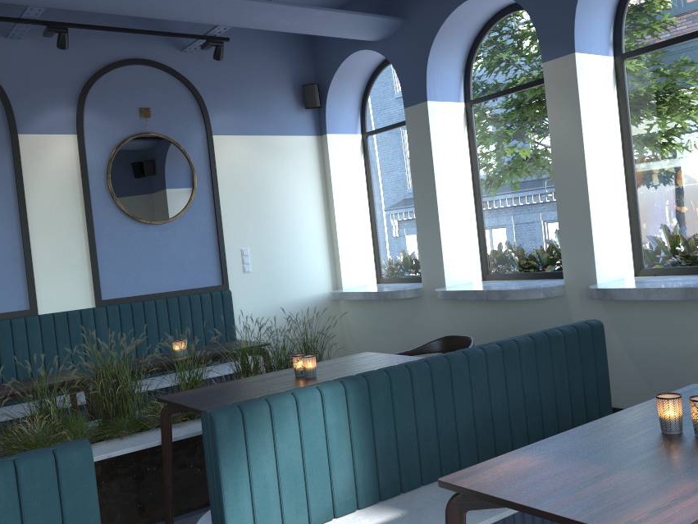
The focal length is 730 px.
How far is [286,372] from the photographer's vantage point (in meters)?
4.30

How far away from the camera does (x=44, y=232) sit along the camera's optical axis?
20.4 feet

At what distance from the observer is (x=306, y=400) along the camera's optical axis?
2.67m

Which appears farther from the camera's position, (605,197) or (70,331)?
(70,331)

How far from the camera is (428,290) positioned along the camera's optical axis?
6755 millimetres

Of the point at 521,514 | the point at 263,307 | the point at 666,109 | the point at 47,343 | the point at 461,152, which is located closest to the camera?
the point at 521,514

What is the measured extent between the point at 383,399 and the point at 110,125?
15.4ft

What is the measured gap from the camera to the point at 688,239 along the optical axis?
17.1 feet

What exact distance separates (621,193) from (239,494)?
408 centimetres

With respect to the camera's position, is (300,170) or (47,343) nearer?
(47,343)

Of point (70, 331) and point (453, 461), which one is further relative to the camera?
point (70, 331)

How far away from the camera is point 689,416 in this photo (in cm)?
251

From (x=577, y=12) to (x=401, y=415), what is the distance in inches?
142

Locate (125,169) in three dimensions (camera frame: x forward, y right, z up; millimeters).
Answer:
(6626, -2038, 844)

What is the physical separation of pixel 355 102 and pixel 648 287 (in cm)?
428

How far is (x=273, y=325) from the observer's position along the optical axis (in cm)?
747

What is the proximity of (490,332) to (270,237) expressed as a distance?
8.37 feet

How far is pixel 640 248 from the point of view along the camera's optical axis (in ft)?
18.0

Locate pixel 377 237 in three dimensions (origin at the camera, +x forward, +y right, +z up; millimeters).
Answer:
(8091, 320, 274)

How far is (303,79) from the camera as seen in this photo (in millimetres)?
7813

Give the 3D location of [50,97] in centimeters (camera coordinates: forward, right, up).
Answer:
(628, -258, 142)

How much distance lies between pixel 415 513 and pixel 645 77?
4.00m

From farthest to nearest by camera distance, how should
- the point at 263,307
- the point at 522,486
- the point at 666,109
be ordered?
1. the point at 263,307
2. the point at 666,109
3. the point at 522,486
